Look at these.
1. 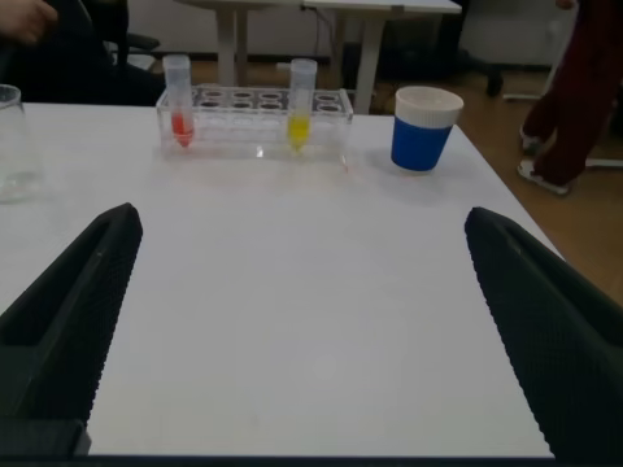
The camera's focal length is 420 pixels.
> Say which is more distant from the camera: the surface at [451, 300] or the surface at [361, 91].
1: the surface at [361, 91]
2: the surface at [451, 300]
1
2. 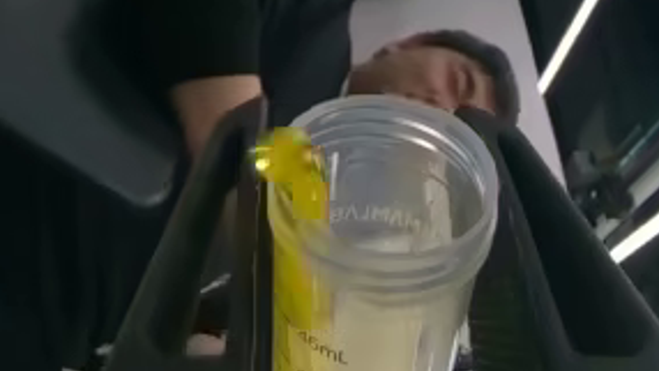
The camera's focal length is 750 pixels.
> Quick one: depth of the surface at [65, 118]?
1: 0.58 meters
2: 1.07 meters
1
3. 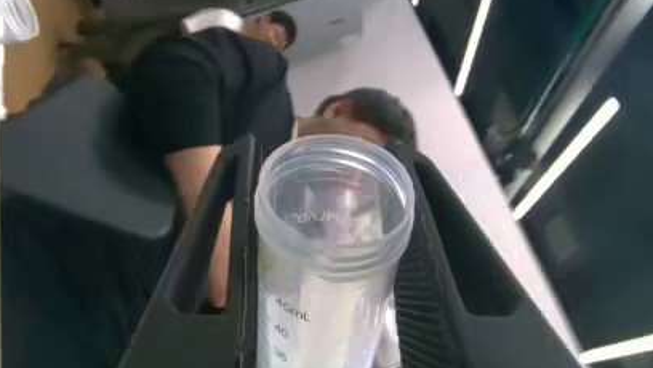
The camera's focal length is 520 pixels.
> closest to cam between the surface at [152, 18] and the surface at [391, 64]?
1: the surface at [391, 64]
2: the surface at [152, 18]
2
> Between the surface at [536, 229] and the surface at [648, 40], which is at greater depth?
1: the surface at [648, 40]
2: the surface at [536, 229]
2
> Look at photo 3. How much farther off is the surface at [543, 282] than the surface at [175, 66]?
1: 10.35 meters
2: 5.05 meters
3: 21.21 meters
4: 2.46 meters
4
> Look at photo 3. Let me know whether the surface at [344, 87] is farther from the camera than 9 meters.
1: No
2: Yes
1
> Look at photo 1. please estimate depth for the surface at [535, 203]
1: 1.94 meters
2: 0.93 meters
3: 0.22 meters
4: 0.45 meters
1
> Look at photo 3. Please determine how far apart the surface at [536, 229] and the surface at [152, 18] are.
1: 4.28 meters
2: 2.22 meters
1
